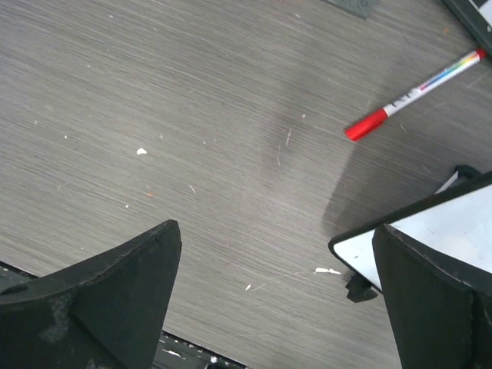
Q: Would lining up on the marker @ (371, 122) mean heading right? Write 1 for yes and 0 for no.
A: 1
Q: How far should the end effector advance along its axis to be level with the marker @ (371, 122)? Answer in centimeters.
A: 16.6 cm along the approach axis.
